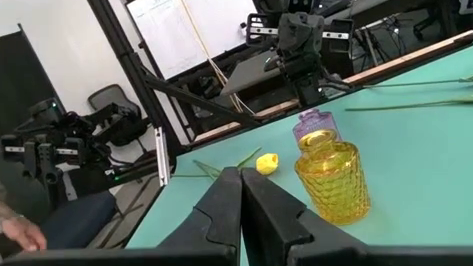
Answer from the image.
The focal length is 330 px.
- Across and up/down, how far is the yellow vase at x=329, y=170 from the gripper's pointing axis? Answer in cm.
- Right: 11.6 centimetres, then down: 11.7 centimetres.
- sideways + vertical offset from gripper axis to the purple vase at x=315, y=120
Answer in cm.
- Right: 14.6 centimetres, then down: 11.5 centimetres.
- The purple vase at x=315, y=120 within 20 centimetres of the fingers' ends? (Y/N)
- N.
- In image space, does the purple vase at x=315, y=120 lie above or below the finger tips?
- Above.
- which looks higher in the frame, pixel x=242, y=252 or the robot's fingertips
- The robot's fingertips.
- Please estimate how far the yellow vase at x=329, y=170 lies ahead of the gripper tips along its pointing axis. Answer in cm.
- 22.1 centimetres.
